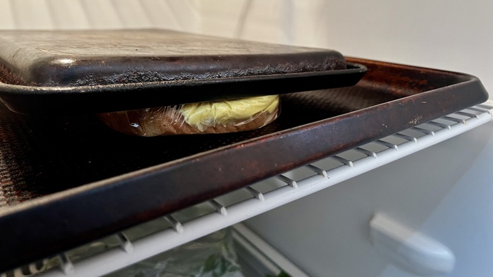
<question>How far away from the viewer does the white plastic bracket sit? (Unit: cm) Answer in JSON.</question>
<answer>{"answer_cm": 36.7}</answer>
